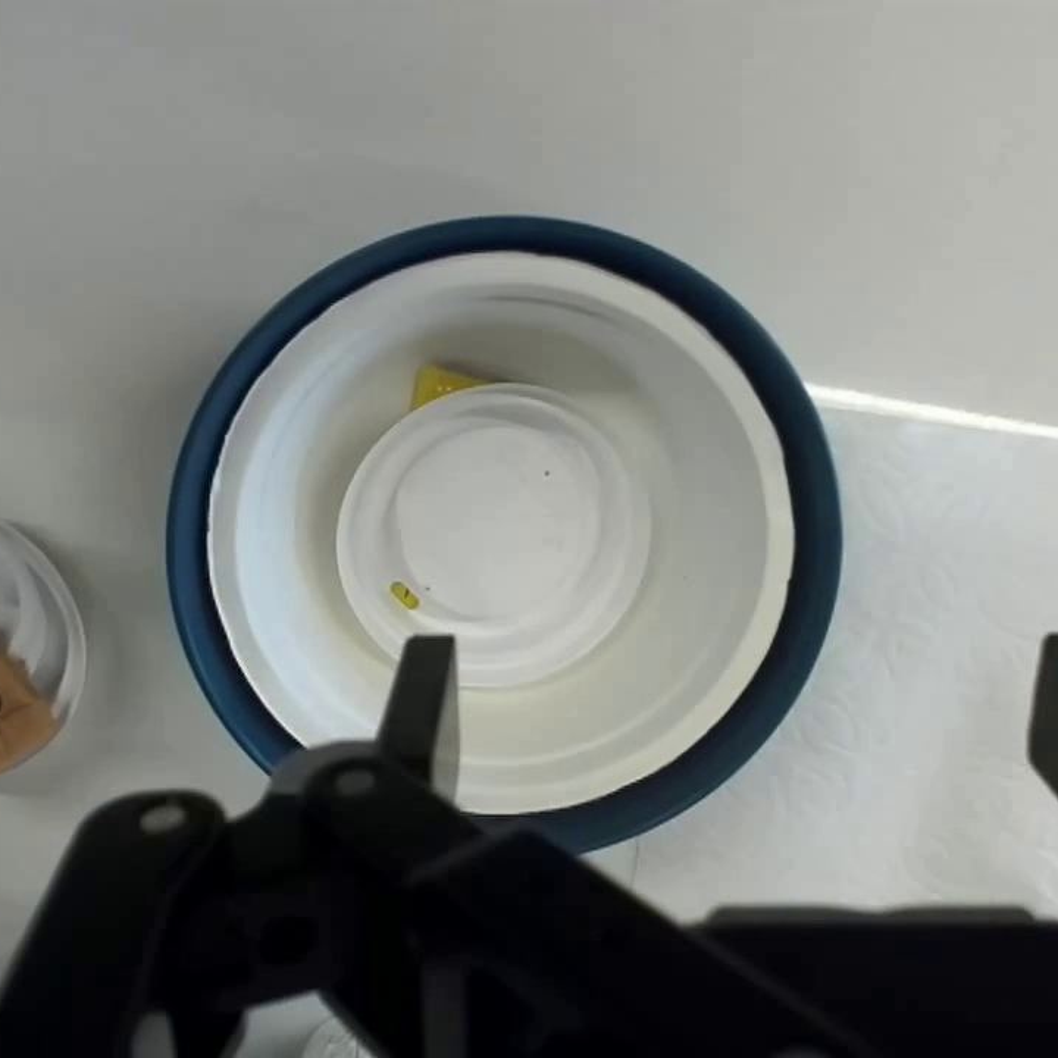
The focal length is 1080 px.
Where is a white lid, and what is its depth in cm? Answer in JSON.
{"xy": [498, 522], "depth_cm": 33.8}
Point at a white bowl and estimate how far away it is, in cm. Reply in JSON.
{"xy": [710, 589], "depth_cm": 31.6}
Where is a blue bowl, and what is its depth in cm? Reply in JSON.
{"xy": [813, 573], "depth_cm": 29.7}
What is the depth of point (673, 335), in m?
0.273
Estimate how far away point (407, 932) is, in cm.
9.8
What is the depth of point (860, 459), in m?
0.353
